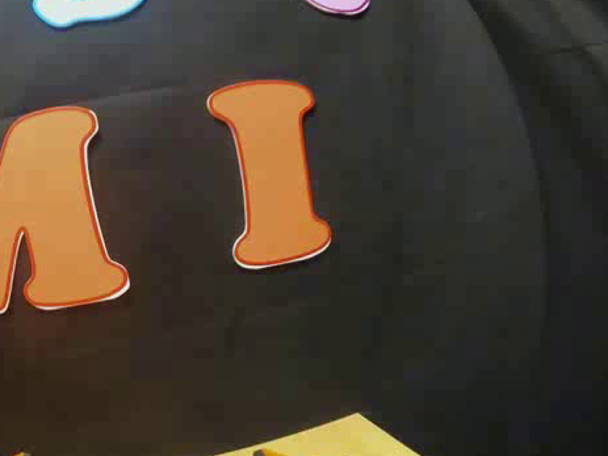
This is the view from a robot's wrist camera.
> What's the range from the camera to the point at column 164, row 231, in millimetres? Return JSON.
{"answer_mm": 553}
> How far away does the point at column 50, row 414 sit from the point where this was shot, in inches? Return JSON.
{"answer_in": 19.3}
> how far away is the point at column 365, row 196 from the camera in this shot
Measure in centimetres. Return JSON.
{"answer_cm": 67.9}
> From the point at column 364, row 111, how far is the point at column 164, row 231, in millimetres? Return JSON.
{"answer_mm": 396}
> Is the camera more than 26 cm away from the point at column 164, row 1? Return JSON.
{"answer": true}
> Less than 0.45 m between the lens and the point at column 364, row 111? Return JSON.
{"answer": false}
